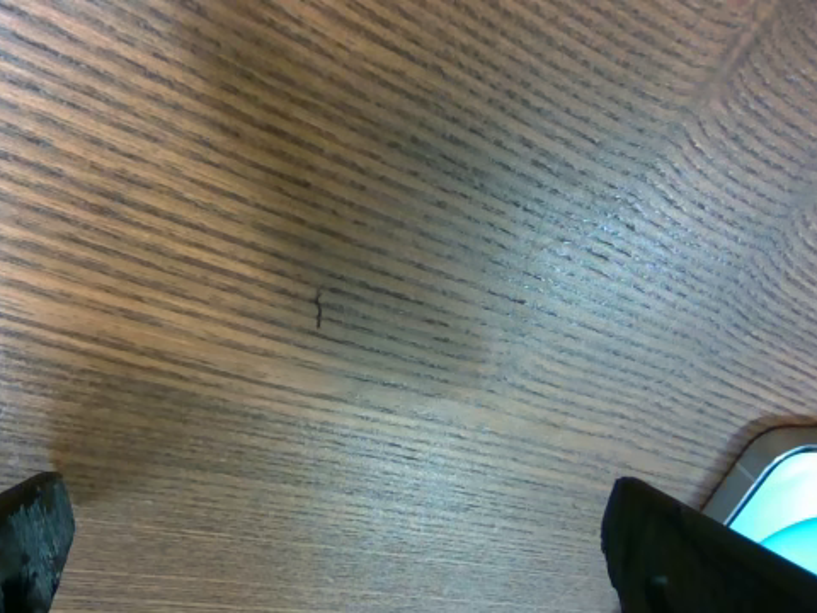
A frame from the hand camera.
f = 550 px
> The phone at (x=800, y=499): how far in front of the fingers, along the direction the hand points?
Estimated 3.7 centimetres.
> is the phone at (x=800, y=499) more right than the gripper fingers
Yes.
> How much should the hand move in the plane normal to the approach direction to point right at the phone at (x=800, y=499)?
It's 12.1 centimetres to the right and 3.7 centimetres down.
